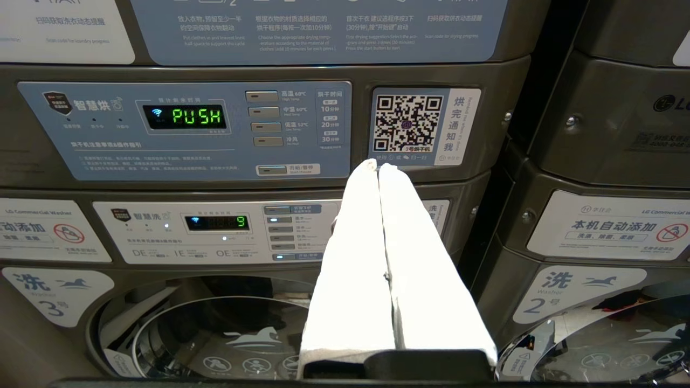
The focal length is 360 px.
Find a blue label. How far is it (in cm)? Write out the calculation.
Position in the image: (216, 33)
Edges: (142, 32), (498, 32)
Size in pixels = 498 - 142 = 356 px
Actual size ≈ 28.0 cm
Depth = focal length · actual size / size in pixels = 360 · 28.0 / 356 = 28.3 cm
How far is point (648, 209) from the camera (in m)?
0.412
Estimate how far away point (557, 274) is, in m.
0.493
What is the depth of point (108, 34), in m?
0.270
